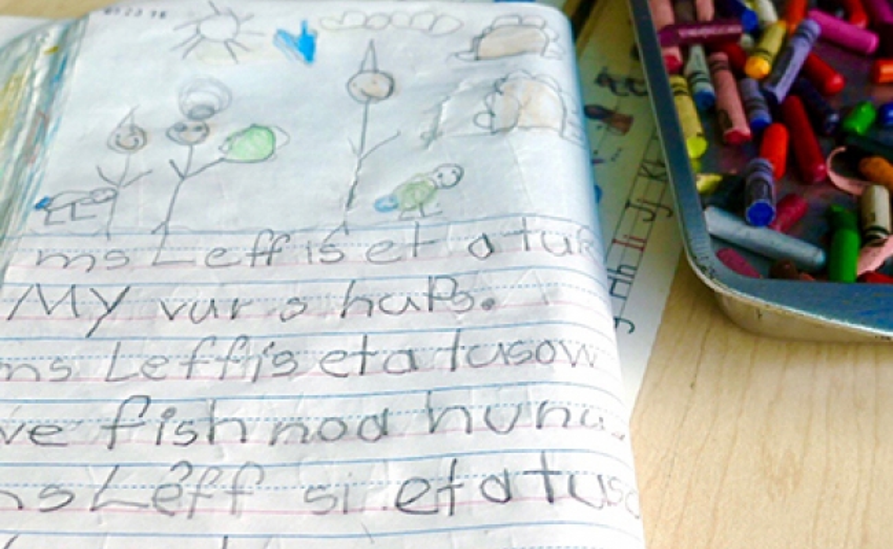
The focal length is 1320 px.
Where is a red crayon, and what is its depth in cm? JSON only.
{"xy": [804, 142], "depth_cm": 72.1}
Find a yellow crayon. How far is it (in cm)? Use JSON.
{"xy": [688, 117], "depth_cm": 72.4}
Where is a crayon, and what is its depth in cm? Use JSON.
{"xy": [763, 240], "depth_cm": 66.5}
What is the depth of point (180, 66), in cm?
68.7
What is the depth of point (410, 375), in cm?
56.6
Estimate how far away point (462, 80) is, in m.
0.68
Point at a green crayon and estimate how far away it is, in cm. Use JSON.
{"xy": [842, 244], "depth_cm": 66.0}
